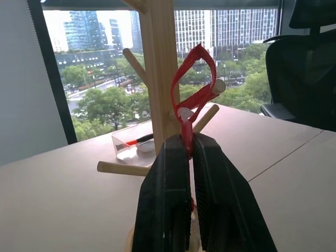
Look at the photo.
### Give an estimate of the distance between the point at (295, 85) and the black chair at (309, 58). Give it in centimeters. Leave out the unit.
12.6

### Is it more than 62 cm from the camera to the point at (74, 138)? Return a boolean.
true

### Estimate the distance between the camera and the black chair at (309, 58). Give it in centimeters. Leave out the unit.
88.1

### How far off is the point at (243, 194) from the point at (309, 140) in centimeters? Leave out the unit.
53.5

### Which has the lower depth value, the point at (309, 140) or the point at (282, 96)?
point at (309, 140)

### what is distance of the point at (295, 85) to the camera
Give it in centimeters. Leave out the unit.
90.4

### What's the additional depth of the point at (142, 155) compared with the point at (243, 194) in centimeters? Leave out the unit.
42.1

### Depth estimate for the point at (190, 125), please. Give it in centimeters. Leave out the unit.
9.9

